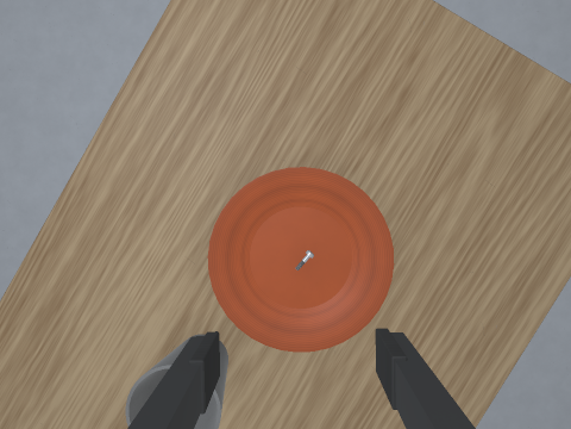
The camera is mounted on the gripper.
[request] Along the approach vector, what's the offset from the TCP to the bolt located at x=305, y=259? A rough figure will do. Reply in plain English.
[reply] The forward distance from the fingertips along the approach axis to the bolt located at x=305, y=259 is 23 cm.
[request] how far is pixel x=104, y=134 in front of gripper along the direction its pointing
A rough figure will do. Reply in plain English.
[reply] The axial distance from the jaws to pixel x=104, y=134 is 24 cm.
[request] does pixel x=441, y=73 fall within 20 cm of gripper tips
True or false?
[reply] False
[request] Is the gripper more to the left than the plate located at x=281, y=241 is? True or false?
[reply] False
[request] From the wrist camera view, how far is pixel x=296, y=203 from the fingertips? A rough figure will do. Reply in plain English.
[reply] Distance from the claw tips to pixel x=296, y=203 is estimated at 24 cm.
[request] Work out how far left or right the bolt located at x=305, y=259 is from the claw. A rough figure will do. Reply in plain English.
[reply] Taken left-right from the claw, the bolt located at x=305, y=259 is located 1 cm right.
